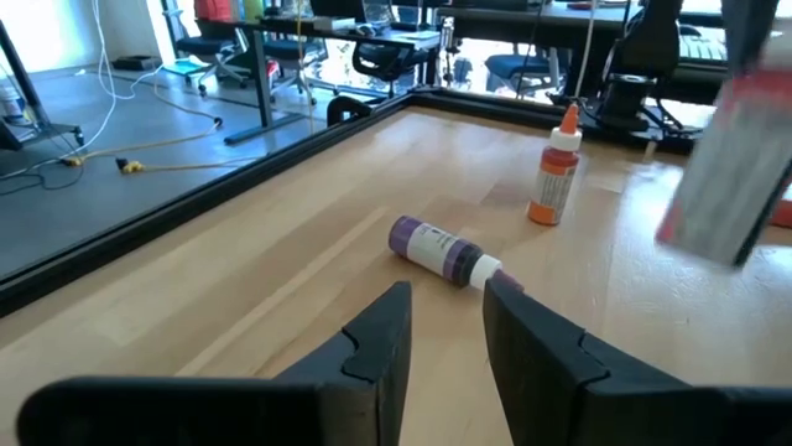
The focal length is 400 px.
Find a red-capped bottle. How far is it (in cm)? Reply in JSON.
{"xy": [559, 155], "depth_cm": 38.1}
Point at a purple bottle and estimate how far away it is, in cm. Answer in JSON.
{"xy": [443, 253], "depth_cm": 32.2}
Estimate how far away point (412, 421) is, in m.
0.229
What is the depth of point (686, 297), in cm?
32.9
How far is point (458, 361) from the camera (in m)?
0.266
